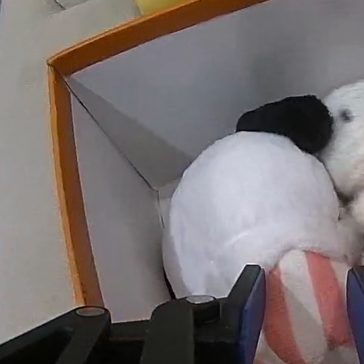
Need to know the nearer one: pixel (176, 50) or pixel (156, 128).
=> Pixel (176, 50)
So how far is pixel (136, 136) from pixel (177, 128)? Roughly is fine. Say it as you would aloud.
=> Two centimetres
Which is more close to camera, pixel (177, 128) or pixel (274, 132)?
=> Pixel (274, 132)
